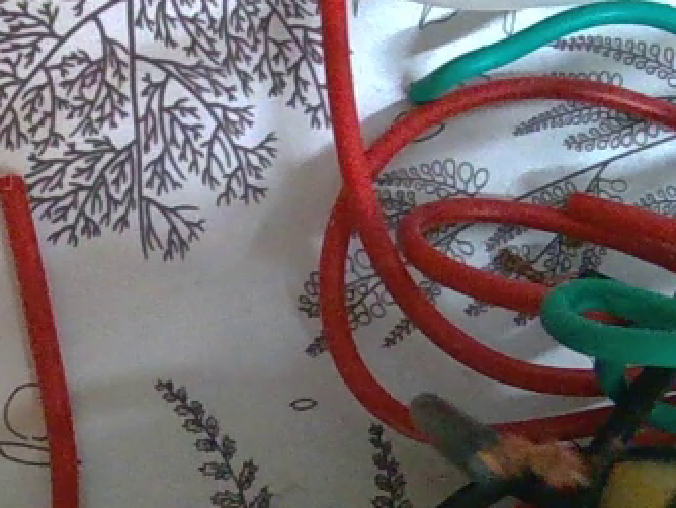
the point at (19,69) z-depth (mm) = 93
the point at (610,385) to the point at (203,183) straight line (mm) = 54
depth to the point at (140,203) (mm) = 97
the point at (616,229) depth estimate (mm) = 107
depth to the point at (318,496) (mm) = 103
range to the point at (610,385) (mm) = 95
distance between the point at (318,496) and the point at (233,77) (mm) = 55
the point at (203,183) distance from viewpoint (mm) = 99
